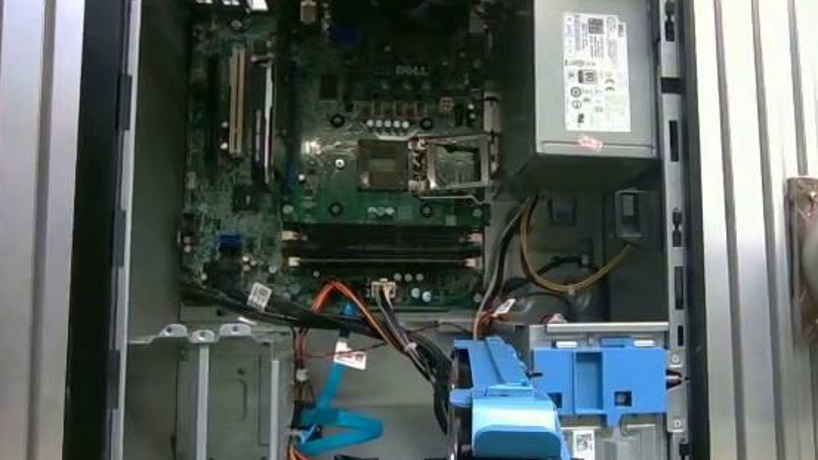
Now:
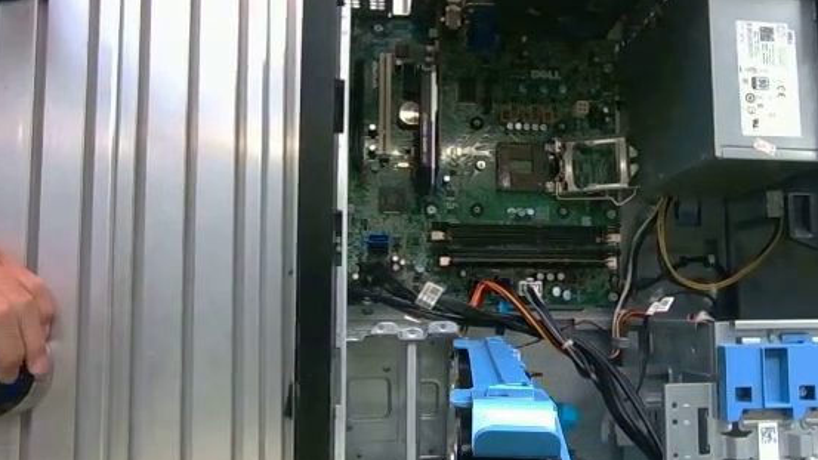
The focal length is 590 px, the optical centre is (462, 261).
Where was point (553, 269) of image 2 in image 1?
[412, 270]
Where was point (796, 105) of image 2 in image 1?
[626, 100]
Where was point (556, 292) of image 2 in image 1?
[415, 293]
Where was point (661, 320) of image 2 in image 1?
[503, 322]
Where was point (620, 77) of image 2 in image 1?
[491, 73]
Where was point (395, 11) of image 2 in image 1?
[253, 6]
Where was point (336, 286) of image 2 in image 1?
[117, 287]
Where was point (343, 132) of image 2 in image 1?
[130, 129]
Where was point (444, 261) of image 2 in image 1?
[293, 261]
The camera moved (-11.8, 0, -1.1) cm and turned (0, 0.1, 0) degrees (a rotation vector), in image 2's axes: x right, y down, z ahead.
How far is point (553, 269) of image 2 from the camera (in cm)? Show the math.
Same point in image 1: (412, 270)
Lens distortion: small
With the camera's turn undone = (412, 270) rotated by (0, -0.1, 0) degrees = (411, 270)
Parallax in x = 411 - 553 = -142 px
Pixels from centre = 411 - 462 = -51 px
Depth = (focal length * move right - pixels from centre * move ahead) / parallax = (590 * (-11.8) - (-51) * (-1.1)) / (-142) = (-6962 - 56.1) / (-142) = -7018.1 / (-142) = 49.4 cm
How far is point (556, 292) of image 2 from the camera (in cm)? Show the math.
Same point in image 1: (415, 293)
Lens distortion: small
With the camera's turn undone = (415, 293) rotated by (0, -0.1, 0) degrees = (414, 293)
Parallax in x = 414 - 556 = -142 px
Pixels from centre = 414 - 462 = -48 px
Depth = (focal length * move right - pixels from centre * move ahead) / parallax = (590 * (-11.8) - (-48) * (-1.1)) / (-142) = (-6962 - 52.8) / (-142) = -7014.8 / (-142) = 49.4 cm
